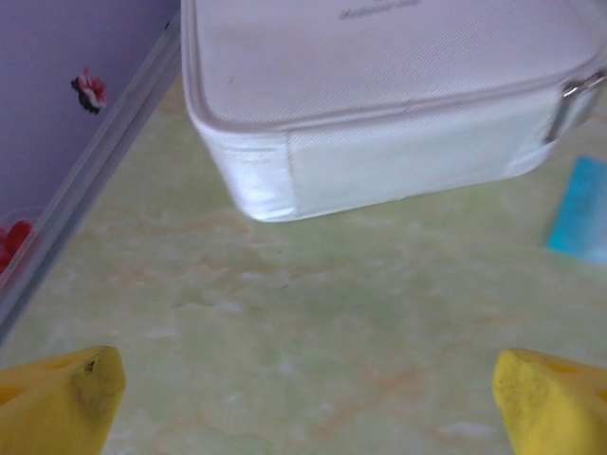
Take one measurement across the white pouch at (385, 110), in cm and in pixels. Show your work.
Physical size ≈ 23.8 cm
Edge pixels: (188, 110), (589, 110)
Size in pixels = 589 - 188 = 401 px
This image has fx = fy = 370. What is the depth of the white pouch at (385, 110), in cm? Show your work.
Distance = focal length × physical size / size in pixels = 370 × 23.8 / 401 = 22.0 cm
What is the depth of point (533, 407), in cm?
7.9
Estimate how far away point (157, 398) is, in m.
0.228
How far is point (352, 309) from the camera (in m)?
0.245
